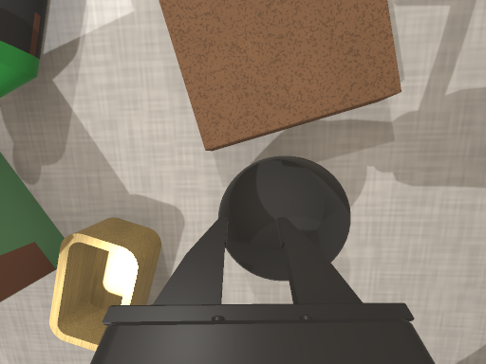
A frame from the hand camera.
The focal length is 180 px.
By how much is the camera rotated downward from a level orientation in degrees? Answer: 81
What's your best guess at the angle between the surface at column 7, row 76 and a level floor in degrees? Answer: 88
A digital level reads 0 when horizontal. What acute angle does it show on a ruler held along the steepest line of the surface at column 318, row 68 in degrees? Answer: 0
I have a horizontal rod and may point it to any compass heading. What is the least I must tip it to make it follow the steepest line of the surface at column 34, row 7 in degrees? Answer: 73
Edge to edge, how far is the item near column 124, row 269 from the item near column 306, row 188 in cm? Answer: 8.3
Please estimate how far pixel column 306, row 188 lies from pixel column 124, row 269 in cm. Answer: 21.7
